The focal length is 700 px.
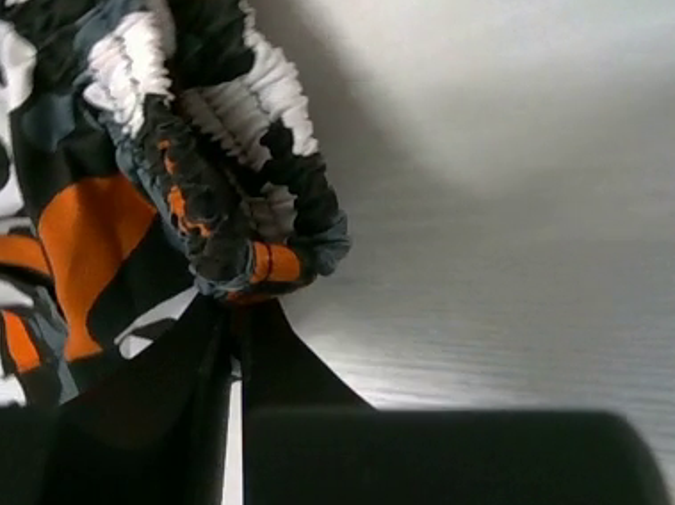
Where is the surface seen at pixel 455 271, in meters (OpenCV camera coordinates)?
(0.022, 0.003, 0.135)

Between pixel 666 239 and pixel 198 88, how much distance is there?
7.8cm

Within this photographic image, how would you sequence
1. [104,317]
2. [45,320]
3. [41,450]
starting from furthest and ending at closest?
[45,320] > [104,317] > [41,450]

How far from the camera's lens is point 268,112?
11.4cm

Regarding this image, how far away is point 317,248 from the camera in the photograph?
12.2cm

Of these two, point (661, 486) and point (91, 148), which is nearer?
point (661, 486)

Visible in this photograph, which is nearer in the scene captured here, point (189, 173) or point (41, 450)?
point (41, 450)

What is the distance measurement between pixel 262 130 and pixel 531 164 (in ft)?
0.14

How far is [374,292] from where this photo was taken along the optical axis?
0.15m

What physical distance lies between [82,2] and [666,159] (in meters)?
0.09

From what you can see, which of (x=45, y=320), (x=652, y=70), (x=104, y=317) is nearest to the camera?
(x=652, y=70)

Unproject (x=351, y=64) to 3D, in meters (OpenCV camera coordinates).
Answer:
(0.002, -0.031, 0.115)

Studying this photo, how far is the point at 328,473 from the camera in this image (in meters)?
0.03

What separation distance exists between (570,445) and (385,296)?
11.4 cm

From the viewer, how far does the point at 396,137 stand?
0.12 meters

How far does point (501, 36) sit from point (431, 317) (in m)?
0.06

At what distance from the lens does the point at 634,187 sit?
0.11m

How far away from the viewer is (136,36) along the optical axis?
108 mm

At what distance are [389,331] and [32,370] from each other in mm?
95

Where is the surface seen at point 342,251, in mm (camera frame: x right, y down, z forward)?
(1, 0, 124)

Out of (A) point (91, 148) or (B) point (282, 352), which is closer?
(B) point (282, 352)

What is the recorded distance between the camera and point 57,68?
4.72 inches

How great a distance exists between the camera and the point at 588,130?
0.10 m
